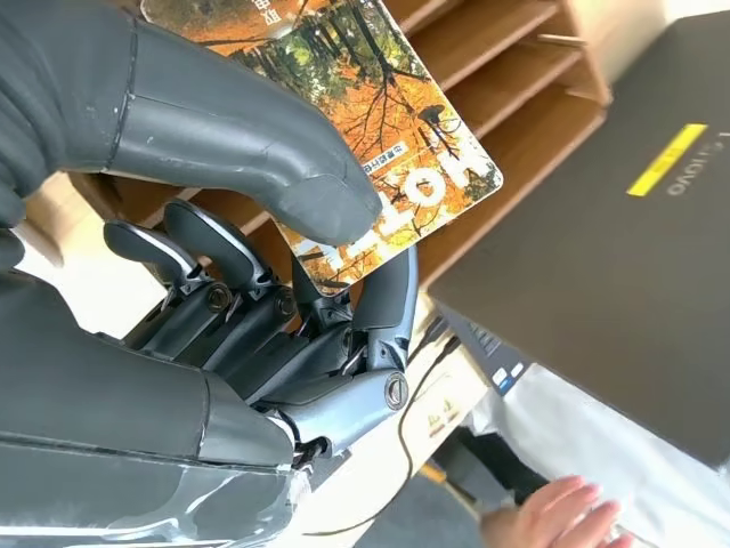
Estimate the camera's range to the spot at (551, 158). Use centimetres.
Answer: 22.7 cm.
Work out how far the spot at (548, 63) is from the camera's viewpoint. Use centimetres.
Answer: 22.3 cm.
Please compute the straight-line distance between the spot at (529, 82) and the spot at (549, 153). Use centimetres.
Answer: 3.3 cm.
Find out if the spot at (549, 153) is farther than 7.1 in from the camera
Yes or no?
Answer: Yes.
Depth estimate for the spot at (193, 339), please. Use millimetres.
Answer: 156 mm.
